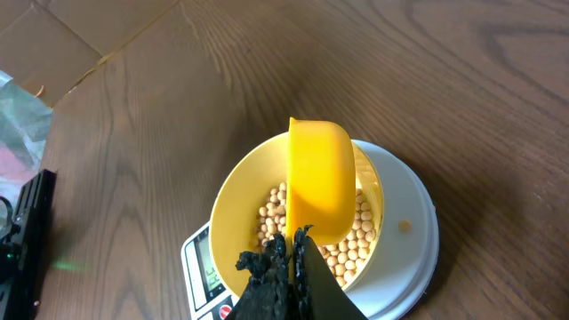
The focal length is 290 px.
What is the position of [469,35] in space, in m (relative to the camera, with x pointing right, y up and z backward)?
(0.190, 0.125, -0.289)

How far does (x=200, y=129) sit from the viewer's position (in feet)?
1.369

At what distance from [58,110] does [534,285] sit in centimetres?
98.4

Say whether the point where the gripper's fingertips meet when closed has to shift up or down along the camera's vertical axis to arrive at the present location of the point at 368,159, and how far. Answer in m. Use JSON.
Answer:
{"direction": "up", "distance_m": 0.034}

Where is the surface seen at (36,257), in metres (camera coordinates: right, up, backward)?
(-0.370, -0.150, -0.432)

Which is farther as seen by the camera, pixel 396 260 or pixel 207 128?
pixel 207 128

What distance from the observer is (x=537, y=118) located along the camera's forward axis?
0.220 meters

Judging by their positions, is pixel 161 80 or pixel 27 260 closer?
pixel 27 260

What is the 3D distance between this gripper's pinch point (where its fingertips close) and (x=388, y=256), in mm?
113

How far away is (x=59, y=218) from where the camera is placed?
0.473m

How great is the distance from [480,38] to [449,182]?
6.35 inches

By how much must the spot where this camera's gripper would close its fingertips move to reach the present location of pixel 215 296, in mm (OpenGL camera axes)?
(-56, -83, -151)

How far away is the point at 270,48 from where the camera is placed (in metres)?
0.444

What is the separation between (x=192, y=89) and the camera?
0.490 metres

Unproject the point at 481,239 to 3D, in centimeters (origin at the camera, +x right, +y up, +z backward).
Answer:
(13.8, -5.6, -19.6)

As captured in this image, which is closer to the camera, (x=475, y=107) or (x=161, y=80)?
(x=475, y=107)

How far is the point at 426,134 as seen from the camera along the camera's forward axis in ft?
0.837

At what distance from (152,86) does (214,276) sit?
44.4 cm

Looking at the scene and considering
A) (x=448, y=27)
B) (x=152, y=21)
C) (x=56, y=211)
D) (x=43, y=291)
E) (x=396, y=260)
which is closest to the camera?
(x=396, y=260)

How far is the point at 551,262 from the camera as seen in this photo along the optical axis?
175 mm

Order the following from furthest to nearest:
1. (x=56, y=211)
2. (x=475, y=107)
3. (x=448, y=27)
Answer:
(x=56, y=211)
(x=448, y=27)
(x=475, y=107)

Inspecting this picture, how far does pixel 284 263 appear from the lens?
0.264 feet

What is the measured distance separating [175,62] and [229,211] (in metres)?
0.468

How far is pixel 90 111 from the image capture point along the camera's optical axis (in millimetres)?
657

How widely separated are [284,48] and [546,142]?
1.072 feet

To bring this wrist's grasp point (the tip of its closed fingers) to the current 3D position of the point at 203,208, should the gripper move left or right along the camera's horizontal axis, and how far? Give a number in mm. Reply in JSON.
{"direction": "left", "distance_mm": 90}

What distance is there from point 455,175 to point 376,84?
0.432 ft
